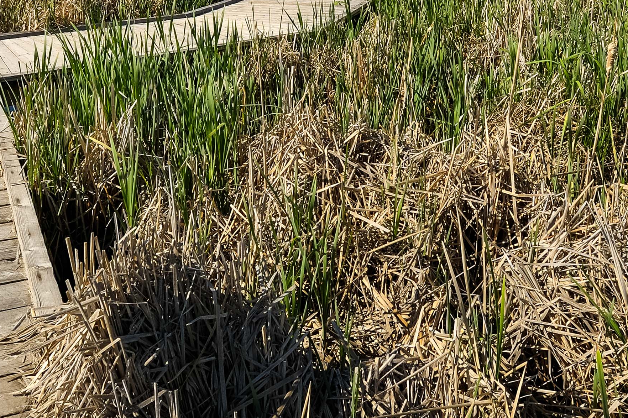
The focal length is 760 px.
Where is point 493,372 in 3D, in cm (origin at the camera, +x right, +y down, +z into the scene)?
(53, 47, 229)

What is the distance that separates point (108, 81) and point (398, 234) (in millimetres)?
1682

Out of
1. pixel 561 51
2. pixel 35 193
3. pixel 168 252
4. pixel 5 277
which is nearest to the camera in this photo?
pixel 168 252

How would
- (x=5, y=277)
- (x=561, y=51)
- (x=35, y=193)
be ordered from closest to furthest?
(x=5, y=277) < (x=35, y=193) < (x=561, y=51)

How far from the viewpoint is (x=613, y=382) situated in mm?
2346

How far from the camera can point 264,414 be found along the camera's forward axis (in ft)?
7.12

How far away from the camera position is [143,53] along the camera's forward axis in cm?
476

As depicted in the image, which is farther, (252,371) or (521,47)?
(521,47)

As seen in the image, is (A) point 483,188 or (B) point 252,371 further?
(A) point 483,188

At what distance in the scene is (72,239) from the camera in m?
3.77

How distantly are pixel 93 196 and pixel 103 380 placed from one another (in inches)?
80.4

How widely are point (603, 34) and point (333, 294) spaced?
2.59m

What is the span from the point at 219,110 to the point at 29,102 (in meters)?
1.45

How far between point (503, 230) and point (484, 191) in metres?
0.18

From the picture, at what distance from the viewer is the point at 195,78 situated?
12.7ft

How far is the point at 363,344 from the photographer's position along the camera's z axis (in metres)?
2.74

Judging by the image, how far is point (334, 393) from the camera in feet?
7.84

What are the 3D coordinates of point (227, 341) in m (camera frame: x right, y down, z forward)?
(-0.25, 0.37, 2.21)

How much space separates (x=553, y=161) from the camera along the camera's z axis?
3.30 metres

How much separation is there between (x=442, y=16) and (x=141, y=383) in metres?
4.10

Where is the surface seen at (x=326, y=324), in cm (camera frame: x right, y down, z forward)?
(4, 38, 261)

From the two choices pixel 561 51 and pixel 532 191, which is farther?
pixel 561 51

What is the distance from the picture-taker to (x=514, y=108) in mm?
3734
